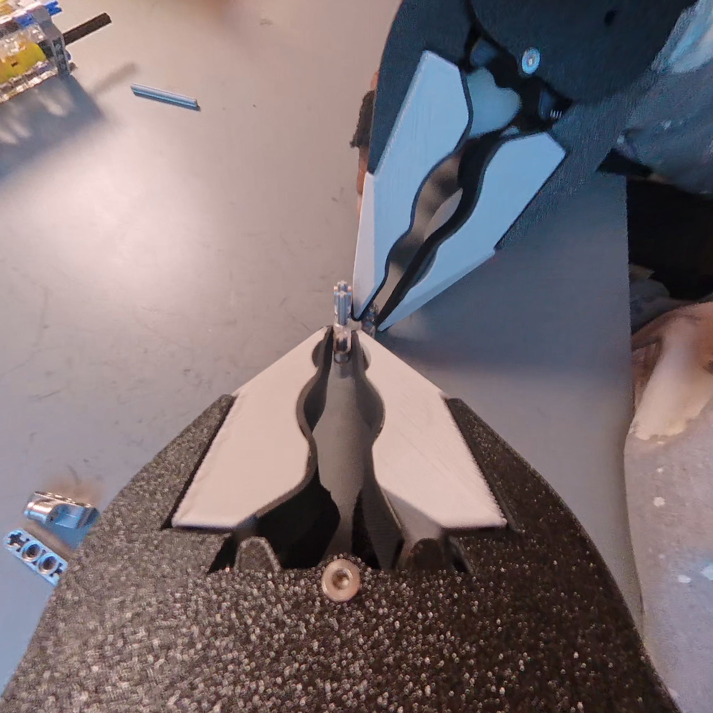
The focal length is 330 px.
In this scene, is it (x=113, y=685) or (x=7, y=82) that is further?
(x=7, y=82)

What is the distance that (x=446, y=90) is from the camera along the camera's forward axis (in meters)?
0.123

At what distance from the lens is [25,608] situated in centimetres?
11.7

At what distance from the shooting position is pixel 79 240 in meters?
0.170

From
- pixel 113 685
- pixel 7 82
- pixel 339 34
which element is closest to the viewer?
pixel 113 685

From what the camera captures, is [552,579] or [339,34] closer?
[552,579]

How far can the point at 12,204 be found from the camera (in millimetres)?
171

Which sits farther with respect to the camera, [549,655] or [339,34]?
[339,34]

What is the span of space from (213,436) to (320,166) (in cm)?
19.2

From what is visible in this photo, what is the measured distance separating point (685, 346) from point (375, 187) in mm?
208

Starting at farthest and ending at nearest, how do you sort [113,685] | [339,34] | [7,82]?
[339,34] → [7,82] → [113,685]

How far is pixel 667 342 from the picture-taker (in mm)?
207

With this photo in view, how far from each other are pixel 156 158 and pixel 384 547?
0.797 ft

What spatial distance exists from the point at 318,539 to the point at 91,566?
101mm

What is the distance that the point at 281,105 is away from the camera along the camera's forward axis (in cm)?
22.5

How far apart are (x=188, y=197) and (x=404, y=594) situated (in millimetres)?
215

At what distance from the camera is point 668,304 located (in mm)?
251

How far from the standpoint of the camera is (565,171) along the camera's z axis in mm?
136

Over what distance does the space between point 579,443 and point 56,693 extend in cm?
20.5

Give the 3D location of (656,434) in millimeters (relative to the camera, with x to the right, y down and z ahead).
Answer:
(144, 38, 164)

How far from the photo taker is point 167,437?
5.72 inches

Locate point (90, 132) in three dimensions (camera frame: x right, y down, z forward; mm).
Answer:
(-155, -130, 194)

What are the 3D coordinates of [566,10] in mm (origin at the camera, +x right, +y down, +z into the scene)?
(66, -108, 111)
